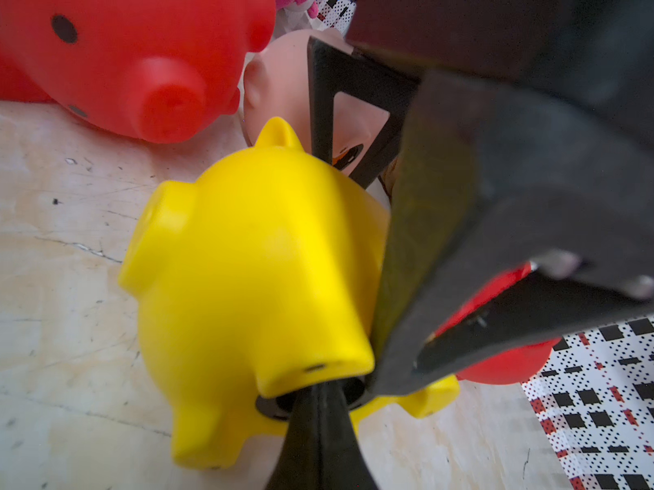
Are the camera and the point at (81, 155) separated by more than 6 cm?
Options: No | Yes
Yes
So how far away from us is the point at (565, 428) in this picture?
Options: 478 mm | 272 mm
478 mm
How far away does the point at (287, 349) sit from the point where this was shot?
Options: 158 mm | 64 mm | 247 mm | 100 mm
64 mm
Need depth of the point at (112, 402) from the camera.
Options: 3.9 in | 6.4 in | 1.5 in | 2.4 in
3.9 in
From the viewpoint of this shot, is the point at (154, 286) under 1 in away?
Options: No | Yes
No
